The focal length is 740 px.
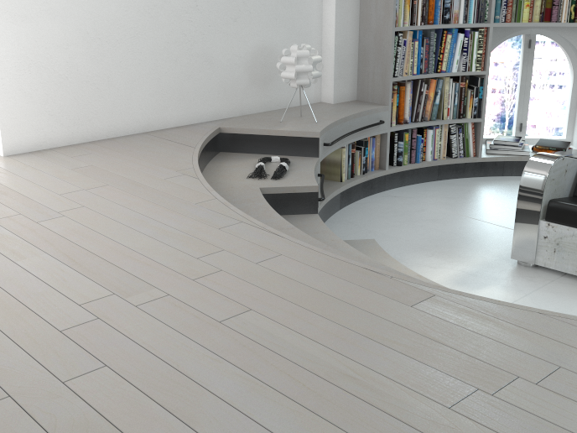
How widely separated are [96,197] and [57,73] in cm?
123

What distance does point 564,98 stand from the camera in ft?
77.3

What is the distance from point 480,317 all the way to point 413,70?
3.86 meters

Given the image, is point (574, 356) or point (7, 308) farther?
point (7, 308)

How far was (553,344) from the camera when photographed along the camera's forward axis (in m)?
2.17

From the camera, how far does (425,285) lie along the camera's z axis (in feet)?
8.41

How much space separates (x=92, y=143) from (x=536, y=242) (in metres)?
2.74

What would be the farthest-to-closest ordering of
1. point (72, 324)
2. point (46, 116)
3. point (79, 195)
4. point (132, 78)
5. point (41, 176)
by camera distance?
point (132, 78) > point (46, 116) > point (41, 176) > point (79, 195) > point (72, 324)

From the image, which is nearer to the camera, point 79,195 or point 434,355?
point 434,355

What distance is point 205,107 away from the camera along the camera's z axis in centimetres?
517

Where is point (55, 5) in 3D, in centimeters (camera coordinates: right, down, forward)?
(-134, -122, 427)

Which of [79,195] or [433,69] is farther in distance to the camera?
[433,69]

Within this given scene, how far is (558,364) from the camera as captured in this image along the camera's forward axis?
6.77 ft

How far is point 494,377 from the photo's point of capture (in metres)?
2.00

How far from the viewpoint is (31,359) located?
2076 millimetres

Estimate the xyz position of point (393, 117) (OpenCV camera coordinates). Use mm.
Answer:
(839, -792, 5944)

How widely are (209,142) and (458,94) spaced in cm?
242

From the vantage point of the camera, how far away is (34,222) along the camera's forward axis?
3.17 metres

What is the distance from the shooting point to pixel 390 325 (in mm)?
2283

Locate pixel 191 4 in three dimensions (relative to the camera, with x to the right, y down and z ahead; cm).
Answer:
(-64, -140, 490)

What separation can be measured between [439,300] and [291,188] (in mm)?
1974

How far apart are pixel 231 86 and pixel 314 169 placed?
1015 mm

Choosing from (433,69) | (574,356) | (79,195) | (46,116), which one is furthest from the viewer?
(433,69)
